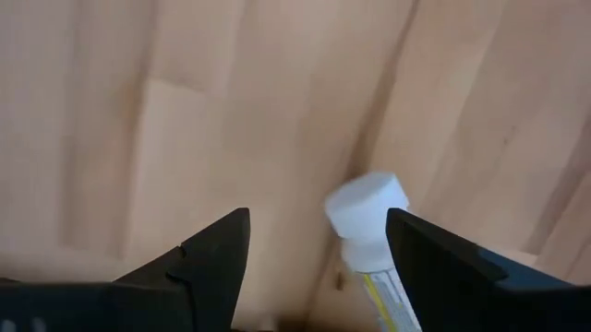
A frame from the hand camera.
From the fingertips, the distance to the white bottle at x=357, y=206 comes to 2.2 inches.
